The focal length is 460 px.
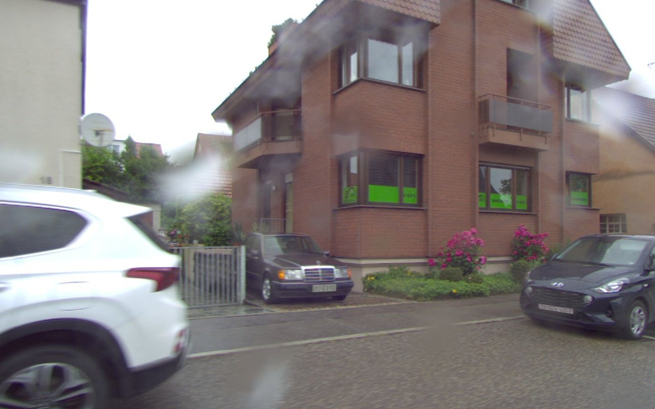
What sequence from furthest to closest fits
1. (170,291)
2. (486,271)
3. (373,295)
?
1. (486,271)
2. (373,295)
3. (170,291)

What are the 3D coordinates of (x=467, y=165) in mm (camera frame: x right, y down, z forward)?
(3932, -1063, 12896)

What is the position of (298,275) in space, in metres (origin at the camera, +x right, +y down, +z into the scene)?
(-0.56, 1.30, 8.73)

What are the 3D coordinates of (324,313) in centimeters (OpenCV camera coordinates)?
(-6, 197, 854)

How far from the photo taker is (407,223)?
1184cm

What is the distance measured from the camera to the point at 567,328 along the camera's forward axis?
662 centimetres

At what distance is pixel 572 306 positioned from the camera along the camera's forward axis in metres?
6.62

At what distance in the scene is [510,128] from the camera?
1494 centimetres

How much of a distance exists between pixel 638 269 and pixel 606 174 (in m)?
15.3

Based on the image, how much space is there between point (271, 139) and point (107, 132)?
925 centimetres

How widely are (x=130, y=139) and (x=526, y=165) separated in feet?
61.0

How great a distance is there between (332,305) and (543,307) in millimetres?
3599

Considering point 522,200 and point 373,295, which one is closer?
point 373,295

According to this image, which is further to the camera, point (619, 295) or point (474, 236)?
point (474, 236)

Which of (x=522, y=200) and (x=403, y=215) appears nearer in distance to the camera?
(x=403, y=215)

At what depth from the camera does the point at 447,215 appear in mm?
12463

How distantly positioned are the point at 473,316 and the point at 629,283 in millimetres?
2267

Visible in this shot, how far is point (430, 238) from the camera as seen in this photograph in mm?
12113

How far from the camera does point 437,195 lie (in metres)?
12.3

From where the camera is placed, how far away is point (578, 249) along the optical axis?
6.72 metres

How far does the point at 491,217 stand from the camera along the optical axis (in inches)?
523

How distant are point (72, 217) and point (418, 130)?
33.2ft

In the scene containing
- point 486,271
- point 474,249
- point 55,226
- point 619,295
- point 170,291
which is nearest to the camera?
point 55,226
